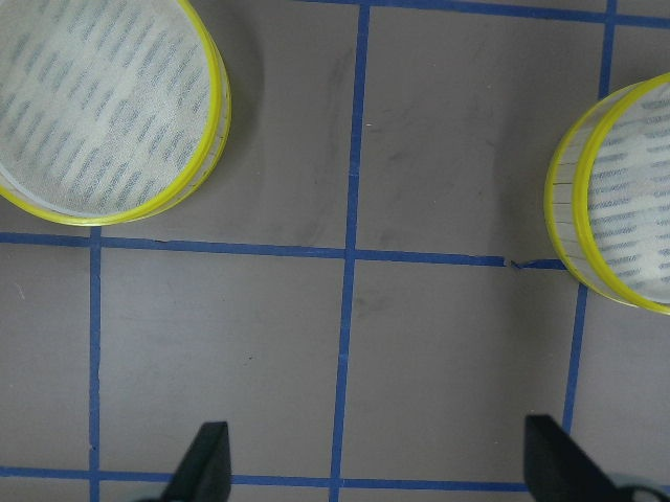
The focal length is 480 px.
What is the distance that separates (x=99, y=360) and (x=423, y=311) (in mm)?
323

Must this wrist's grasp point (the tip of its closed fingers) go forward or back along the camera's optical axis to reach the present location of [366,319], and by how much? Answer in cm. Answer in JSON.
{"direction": "forward", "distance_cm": 32.2}

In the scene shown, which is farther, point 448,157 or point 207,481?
point 448,157

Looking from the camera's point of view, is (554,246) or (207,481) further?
(554,246)

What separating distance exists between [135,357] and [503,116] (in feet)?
1.406

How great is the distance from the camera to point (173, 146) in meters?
0.426

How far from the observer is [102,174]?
426 mm

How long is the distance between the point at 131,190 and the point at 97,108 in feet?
0.251

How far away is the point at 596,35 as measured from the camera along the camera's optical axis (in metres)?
0.462

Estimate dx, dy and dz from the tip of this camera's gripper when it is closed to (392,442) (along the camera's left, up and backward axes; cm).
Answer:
(-4.1, -14.1, -33.7)

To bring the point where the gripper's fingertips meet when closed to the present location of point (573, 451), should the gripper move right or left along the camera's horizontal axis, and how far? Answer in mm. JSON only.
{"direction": "right", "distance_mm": 47}

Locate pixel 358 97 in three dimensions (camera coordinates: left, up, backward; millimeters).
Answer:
(-16, 142, -458)

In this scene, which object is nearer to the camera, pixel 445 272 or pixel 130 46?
pixel 130 46

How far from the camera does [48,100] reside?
41.6cm

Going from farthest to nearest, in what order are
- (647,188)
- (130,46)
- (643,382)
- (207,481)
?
(643,382) → (647,188) → (130,46) → (207,481)

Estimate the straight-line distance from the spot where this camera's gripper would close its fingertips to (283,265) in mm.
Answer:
323

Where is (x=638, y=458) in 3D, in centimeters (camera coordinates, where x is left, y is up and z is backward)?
(-31.6, -22.5, -51.1)

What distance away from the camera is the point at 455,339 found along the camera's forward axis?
1.602ft

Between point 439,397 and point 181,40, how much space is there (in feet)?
1.356

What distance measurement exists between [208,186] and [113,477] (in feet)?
1.020

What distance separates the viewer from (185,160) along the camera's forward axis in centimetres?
42.6

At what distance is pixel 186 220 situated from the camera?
46.3 centimetres

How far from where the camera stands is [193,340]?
476mm

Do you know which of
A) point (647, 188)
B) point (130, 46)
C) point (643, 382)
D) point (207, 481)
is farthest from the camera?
point (643, 382)

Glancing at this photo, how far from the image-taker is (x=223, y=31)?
0.445 meters

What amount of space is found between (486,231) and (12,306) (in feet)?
1.532

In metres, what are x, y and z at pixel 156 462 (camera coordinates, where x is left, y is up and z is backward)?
(0.187, -0.218, -0.488)
